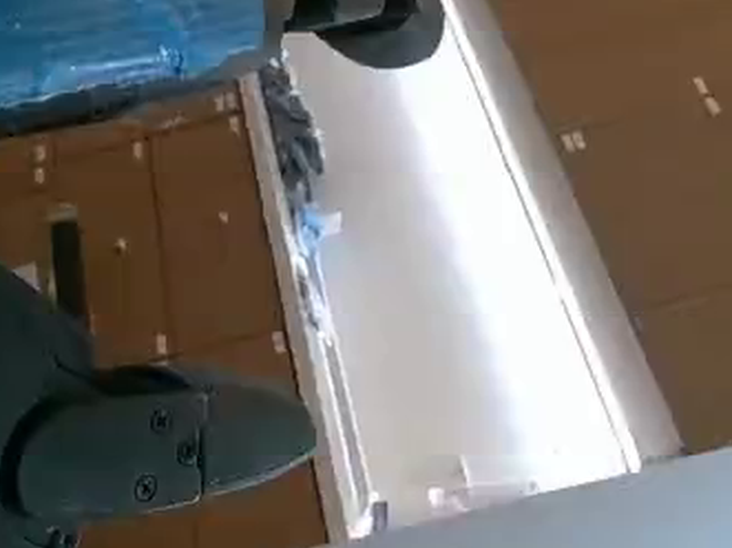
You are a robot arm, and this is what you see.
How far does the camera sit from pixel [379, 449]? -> ~1.93 meters
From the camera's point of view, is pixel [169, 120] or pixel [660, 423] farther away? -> pixel [169, 120]
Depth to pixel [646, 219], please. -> ~1.87 meters
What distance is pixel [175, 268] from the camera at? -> ~1.89 meters
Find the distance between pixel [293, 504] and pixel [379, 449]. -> ~0.36 meters
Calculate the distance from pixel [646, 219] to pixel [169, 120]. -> ~1.11 meters
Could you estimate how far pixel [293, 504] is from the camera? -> ~1.61 meters
